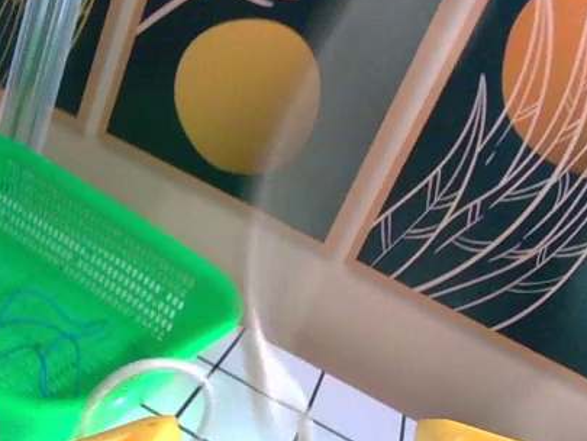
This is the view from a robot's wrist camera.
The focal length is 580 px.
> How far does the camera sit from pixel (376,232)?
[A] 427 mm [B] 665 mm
[B]
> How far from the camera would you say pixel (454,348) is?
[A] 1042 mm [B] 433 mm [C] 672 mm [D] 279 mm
[C]
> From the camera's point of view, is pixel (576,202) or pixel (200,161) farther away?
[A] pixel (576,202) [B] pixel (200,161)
[B]
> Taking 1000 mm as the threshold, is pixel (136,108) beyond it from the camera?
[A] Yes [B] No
[B]
